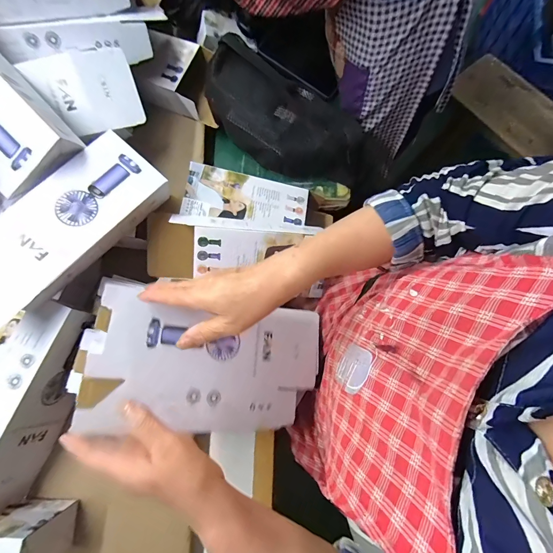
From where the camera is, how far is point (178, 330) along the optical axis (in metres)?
0.36

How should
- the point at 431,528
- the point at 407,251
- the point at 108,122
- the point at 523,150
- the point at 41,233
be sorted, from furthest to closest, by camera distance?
the point at 523,150
the point at 108,122
the point at 41,233
the point at 407,251
the point at 431,528

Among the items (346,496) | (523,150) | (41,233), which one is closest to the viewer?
(346,496)

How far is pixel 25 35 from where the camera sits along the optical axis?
0.41 metres

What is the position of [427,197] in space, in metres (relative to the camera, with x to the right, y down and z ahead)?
(0.145, -0.076, 0.303)

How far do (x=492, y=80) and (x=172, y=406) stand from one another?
991 millimetres

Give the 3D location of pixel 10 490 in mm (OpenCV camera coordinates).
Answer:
(-329, 265, 390)

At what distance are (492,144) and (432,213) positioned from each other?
0.67m

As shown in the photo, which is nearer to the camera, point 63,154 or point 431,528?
point 431,528

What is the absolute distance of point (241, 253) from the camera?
0.43 m

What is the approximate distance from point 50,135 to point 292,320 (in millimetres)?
364

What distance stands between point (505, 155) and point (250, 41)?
25.71 inches

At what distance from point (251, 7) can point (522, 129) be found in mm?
677

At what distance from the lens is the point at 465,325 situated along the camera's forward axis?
23.1 centimetres

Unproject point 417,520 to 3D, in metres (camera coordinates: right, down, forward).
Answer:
(0.089, 0.155, 0.200)

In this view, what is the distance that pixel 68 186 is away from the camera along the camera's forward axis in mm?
373

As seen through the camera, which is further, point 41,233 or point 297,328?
point 297,328

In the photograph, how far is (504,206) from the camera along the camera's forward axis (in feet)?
0.81

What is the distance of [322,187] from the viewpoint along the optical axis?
0.55 metres

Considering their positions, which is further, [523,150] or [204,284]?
[523,150]

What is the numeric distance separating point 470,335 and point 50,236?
426 mm

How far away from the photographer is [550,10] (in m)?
0.92

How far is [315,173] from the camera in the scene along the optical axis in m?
0.54
